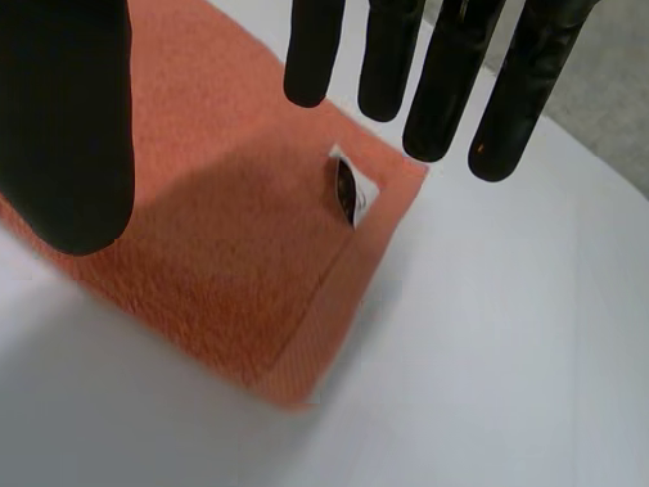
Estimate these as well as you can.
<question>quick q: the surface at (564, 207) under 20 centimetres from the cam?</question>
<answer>no</answer>
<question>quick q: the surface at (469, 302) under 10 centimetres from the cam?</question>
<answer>no</answer>
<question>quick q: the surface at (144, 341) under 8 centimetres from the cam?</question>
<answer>no</answer>
